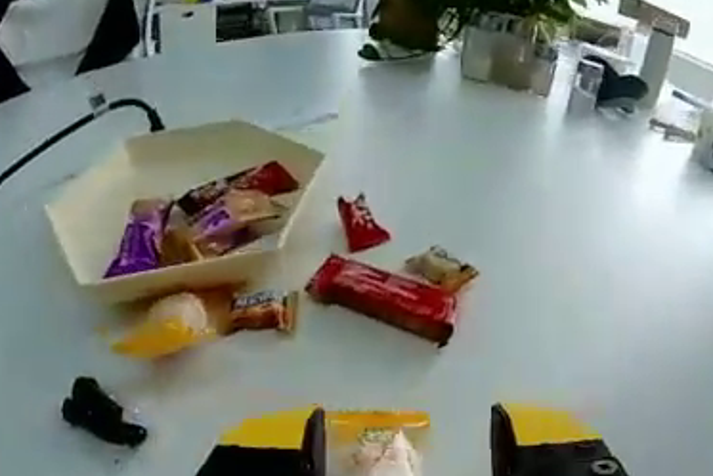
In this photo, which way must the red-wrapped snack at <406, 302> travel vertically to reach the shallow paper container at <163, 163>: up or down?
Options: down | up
up
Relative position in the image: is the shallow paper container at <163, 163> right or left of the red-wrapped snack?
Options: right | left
left
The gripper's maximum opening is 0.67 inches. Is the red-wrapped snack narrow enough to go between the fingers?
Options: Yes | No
No
